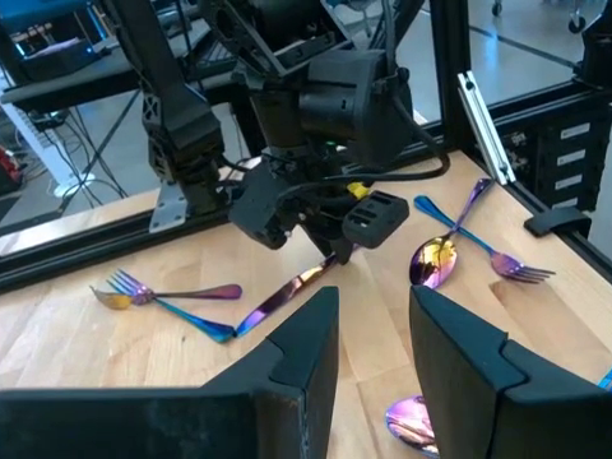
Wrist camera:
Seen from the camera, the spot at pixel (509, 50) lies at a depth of 3101 mm.
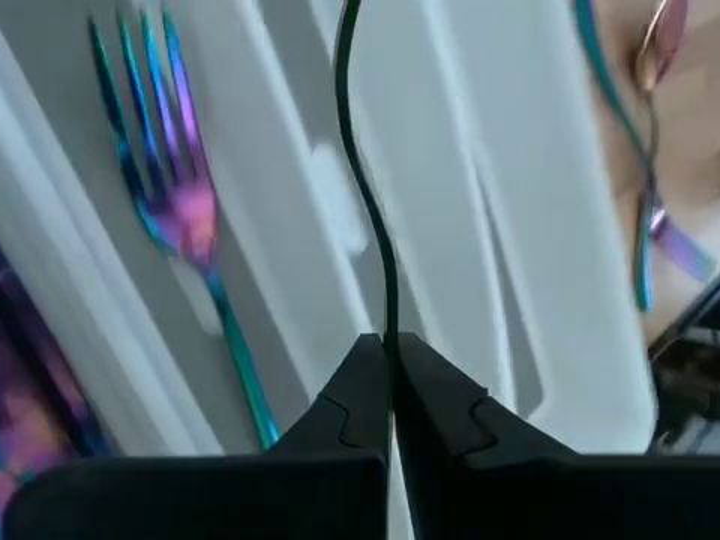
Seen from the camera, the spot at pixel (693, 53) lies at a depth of 343 mm.
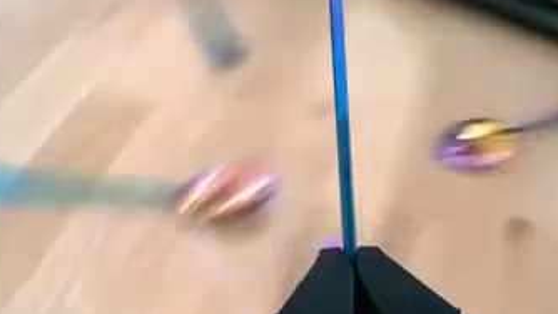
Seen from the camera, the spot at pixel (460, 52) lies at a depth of 529 mm.
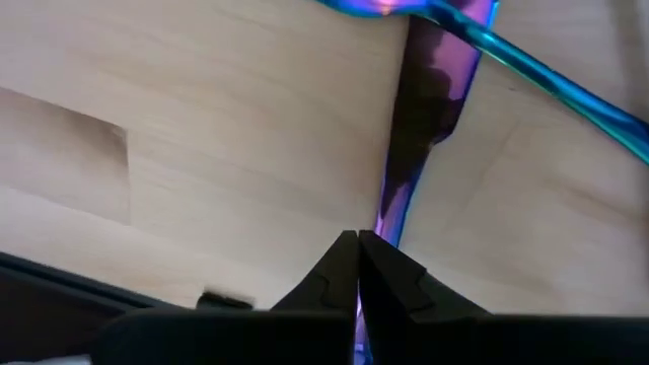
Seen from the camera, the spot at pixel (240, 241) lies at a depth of 134 mm.
